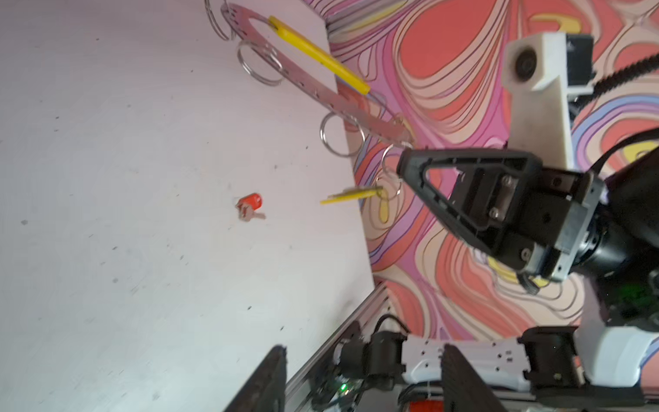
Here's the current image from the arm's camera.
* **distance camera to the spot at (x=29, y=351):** 25.5 centimetres
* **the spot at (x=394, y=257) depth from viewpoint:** 84.3 centimetres
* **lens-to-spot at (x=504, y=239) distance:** 17.7 centimetres
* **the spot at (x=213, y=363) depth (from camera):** 37.8 centimetres
